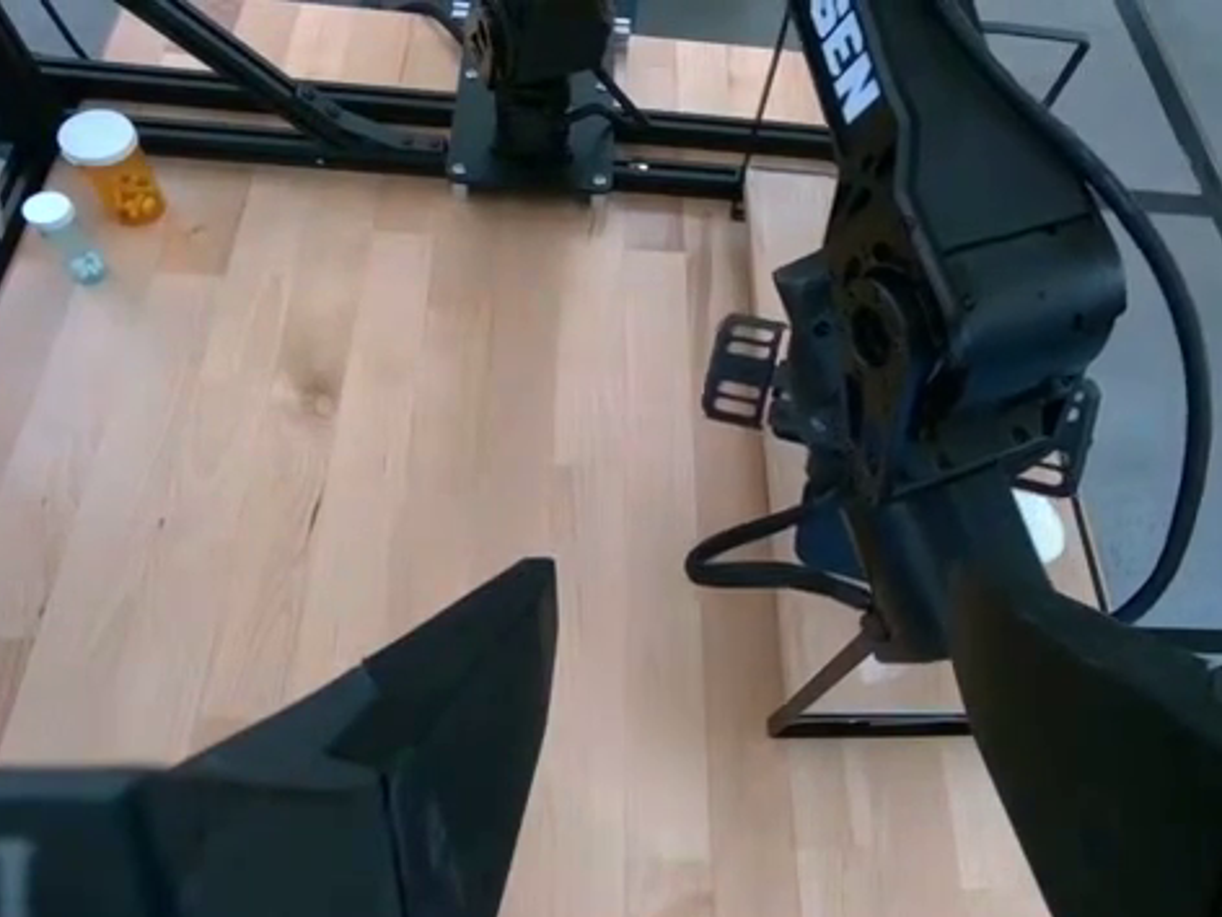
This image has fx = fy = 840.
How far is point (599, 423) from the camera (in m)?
0.570
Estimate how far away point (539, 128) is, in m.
0.619
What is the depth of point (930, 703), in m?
0.462
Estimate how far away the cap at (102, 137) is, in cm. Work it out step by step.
True span ~ 4.7 cm
Edge pixels: (58, 137), (135, 137)
Span in pixels = 135 - 58 = 77 px
Depth = focal length * true span / span in pixels = 840 * 4.7 / 77 = 51.3 cm
